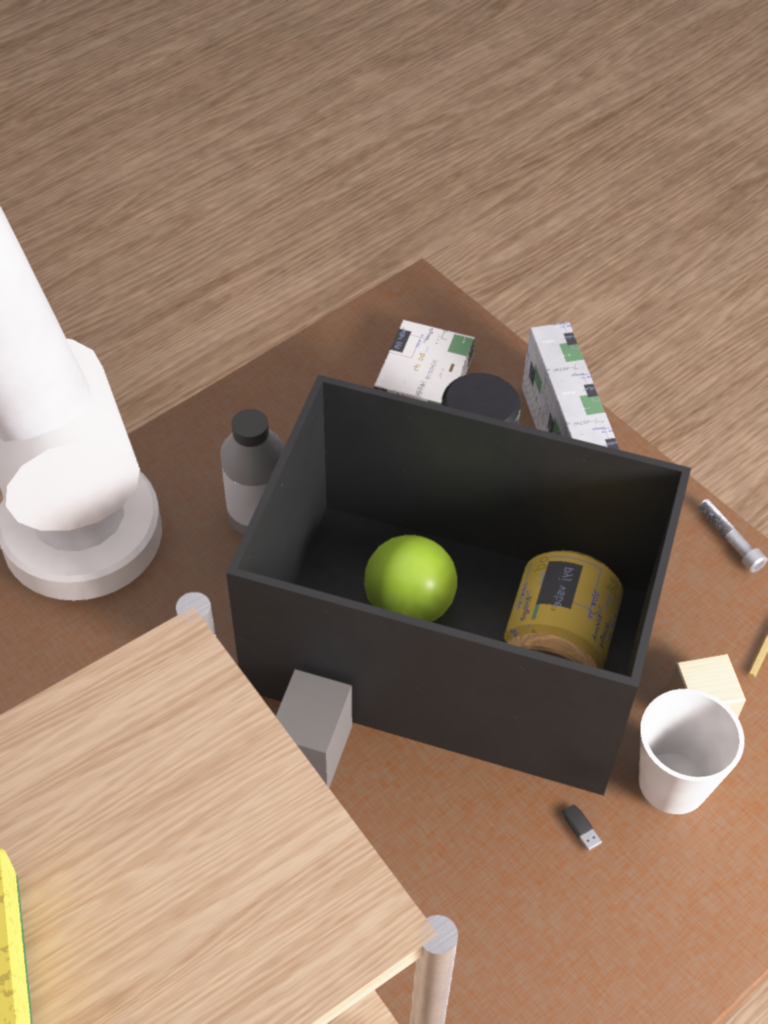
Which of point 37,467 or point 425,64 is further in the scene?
point 425,64

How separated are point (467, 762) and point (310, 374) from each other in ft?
1.403

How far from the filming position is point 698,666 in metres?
1.137

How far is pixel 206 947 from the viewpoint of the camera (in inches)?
25.10

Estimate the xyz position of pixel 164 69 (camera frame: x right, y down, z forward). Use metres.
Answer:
(-0.460, -0.927, 3.016)

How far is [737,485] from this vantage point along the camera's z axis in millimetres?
2384

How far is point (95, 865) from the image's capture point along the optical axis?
659 mm

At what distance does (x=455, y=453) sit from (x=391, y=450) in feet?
0.185

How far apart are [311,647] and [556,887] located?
0.255 meters

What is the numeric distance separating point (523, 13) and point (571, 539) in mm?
2251

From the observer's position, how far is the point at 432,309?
1424mm

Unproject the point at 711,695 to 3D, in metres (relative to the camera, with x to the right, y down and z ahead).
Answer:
(0.245, 0.137, 1.078)

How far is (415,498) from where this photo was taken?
4.010ft

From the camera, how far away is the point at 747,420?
97.16 inches

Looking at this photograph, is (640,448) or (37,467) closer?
(37,467)

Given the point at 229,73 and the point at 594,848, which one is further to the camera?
the point at 229,73

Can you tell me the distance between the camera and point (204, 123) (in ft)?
9.560
